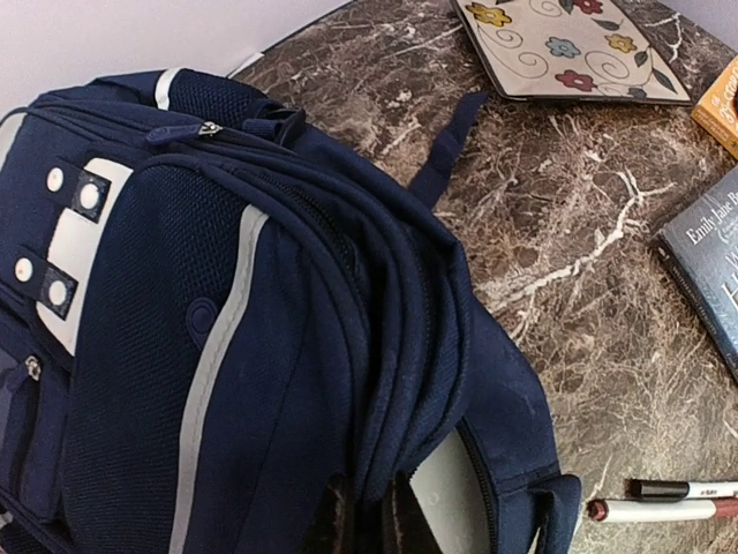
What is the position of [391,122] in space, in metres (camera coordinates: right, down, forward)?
(0.026, -0.125, 0.302)

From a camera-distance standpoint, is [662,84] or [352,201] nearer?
[352,201]

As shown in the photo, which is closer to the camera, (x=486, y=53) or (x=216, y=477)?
(x=216, y=477)

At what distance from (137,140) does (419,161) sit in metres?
0.193

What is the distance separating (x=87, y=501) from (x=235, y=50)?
430 mm

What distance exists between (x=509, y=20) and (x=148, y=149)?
0.366m

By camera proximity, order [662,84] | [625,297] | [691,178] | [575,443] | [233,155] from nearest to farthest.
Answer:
[233,155], [575,443], [625,297], [691,178], [662,84]

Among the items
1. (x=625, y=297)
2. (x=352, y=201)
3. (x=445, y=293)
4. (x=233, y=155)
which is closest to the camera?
(x=445, y=293)

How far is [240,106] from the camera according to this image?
20.0cm

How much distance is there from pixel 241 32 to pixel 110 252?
315 mm

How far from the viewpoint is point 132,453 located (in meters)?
0.148

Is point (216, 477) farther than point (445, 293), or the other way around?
point (216, 477)

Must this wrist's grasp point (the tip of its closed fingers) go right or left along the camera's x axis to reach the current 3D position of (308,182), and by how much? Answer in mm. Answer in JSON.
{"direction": "left", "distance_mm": 22}

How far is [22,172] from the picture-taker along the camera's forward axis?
0.184 m

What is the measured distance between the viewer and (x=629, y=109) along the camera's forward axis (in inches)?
11.00

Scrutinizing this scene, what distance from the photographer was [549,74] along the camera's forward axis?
0.292 metres

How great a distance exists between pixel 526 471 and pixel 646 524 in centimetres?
12.2

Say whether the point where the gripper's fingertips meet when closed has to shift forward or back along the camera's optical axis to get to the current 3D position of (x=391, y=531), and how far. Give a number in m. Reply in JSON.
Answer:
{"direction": "back", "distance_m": 0.025}

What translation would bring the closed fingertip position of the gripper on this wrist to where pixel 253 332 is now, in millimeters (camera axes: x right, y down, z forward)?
(-43, -33, 54)

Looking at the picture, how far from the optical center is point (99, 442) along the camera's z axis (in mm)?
151

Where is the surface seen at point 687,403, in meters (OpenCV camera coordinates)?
(0.212, 0.080, 0.185)

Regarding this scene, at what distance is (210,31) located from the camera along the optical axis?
0.339m

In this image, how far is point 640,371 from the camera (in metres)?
0.201

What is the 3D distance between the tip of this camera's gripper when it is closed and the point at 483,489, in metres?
0.075

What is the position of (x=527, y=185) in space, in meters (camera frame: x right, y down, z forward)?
(0.121, -0.067, 0.262)

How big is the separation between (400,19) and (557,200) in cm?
26.9

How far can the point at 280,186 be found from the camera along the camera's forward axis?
0.148 m
